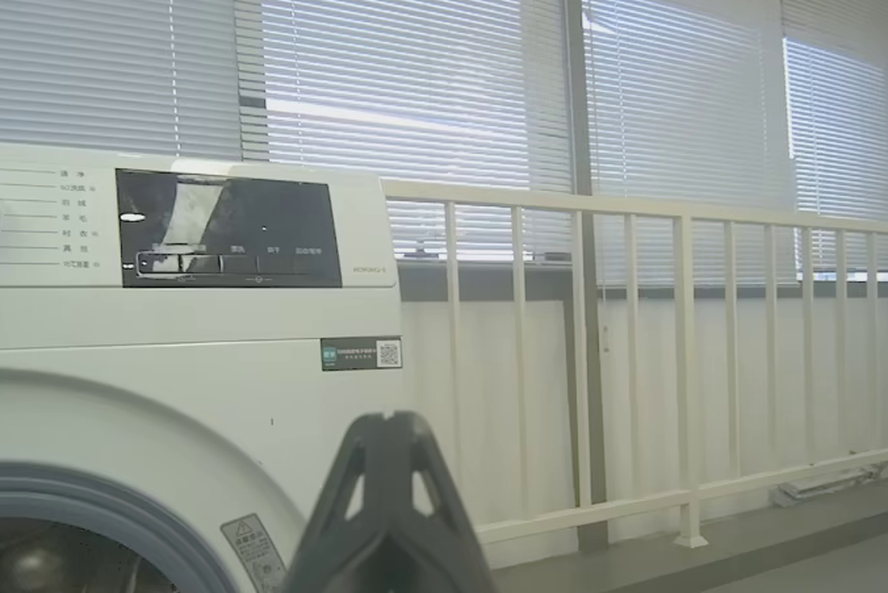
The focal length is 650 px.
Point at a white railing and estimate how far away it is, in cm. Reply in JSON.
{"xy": [875, 439], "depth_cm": 191.9}
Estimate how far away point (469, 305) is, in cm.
145.3
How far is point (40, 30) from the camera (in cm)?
114.2
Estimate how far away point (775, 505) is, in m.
1.787
